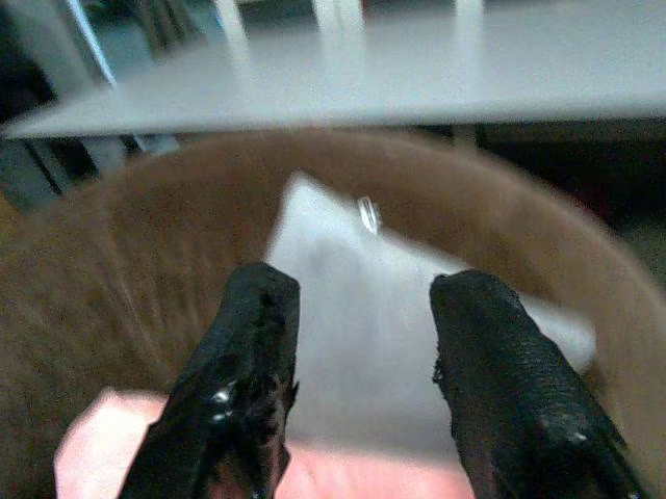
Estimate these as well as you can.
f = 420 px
Measured from the camera, the grey pillow seen at x=354, y=313 is 30.2 centimetres away.
As for point x=364, y=260 and point x=292, y=230, the farther away is point x=292, y=230.
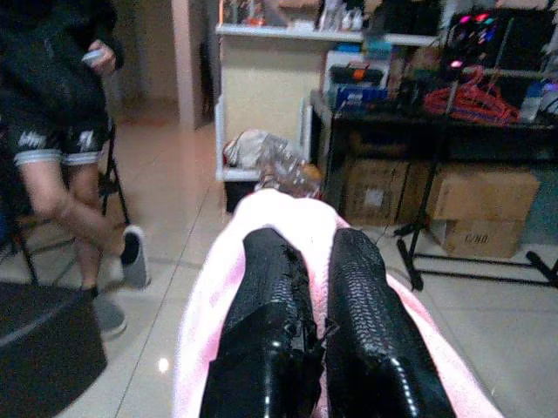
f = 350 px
Measured from the camera, point x=372, y=265 is 7.3 centimetres away.
As for point x=98, y=222 and point x=276, y=178, the farther away is point x=276, y=178.
